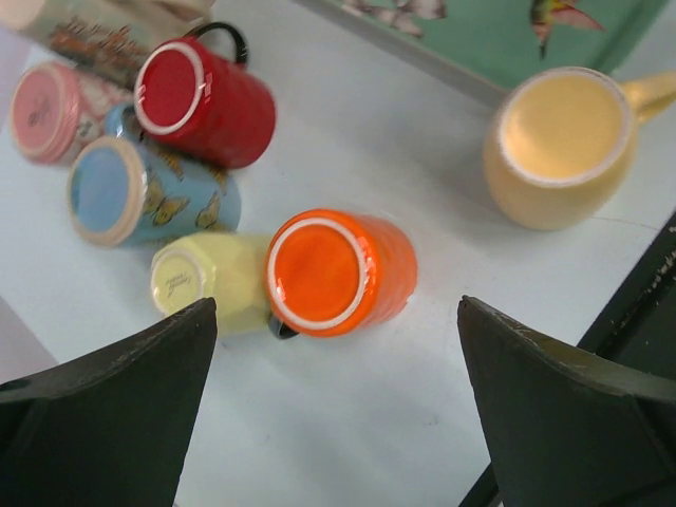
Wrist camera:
Based on the image, is the red mug at [206, 99] more than 8.5 inches across? Reply YES or NO. -> NO
To get the yellow mug at [560, 143] over to the orange mug at [338, 269], would it have to go right or left in the image? -> left
Which side of the image would the orange mug at [338, 269] move toward on its way to the red mug at [206, 99], the left or the right? -> left
Would carrying the red mug at [206, 99] to the yellow mug at [560, 143] move it farther from the camera or closer to the camera? -> closer
is the orange mug at [338, 269] down or up from the red mug at [206, 99] in the frame -> down
With the orange mug at [338, 269] as the fixed target, is the yellow mug at [560, 143] moved down or up in the image? -> down
